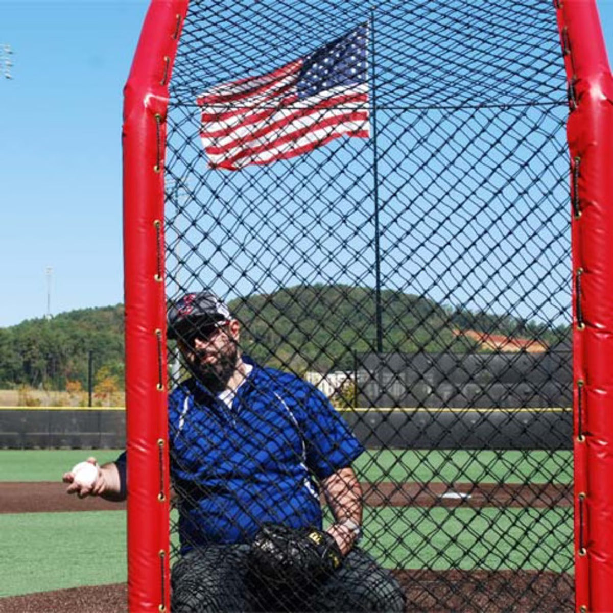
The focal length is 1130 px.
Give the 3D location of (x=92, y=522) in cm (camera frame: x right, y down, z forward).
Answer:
(-177, 179, 938)

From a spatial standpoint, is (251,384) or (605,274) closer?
(605,274)

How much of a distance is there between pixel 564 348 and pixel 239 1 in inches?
291

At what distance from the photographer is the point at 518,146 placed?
3525mm

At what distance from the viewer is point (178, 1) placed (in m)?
3.20

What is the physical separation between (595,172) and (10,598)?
441 cm

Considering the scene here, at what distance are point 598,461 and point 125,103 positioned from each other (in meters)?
1.56

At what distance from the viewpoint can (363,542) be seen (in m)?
7.41

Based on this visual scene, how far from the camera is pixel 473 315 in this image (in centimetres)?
389

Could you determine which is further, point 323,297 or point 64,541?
point 64,541

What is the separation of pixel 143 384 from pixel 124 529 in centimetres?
609

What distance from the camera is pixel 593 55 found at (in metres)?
2.90

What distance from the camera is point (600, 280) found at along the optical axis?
2.81 meters

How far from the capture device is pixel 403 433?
53.0 ft

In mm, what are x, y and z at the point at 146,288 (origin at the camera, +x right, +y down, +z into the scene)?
(-425, -47, 3020)

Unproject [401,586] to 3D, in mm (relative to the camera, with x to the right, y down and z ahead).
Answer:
(351, 1032, 4176)

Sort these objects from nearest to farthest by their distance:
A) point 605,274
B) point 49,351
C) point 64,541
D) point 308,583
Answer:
1. point 605,274
2. point 308,583
3. point 64,541
4. point 49,351

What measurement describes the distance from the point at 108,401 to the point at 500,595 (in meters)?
22.8

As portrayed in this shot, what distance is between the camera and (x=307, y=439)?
3.78 m

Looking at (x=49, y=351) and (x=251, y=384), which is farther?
(x=49, y=351)

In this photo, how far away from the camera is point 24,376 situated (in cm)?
3306

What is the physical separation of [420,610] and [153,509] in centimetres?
174

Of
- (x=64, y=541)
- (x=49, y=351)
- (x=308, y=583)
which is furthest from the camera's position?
(x=49, y=351)
